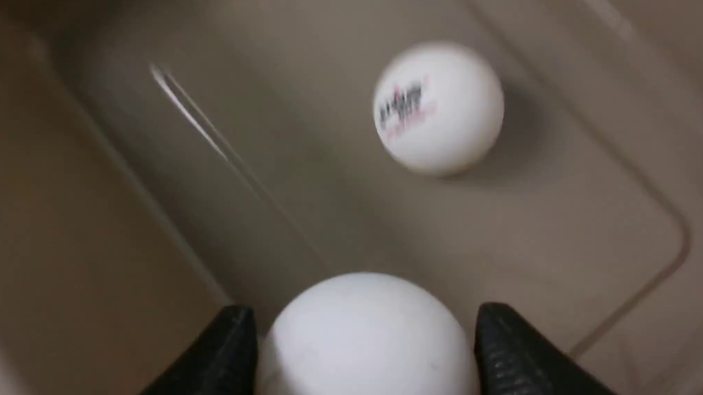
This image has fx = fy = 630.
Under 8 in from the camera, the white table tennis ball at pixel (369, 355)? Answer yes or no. yes
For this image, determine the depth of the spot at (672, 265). 9 in
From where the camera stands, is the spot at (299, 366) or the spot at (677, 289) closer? the spot at (299, 366)
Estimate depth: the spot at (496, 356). 4 in
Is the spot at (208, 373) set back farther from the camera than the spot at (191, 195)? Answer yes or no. no
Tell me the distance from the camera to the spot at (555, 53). 9 in
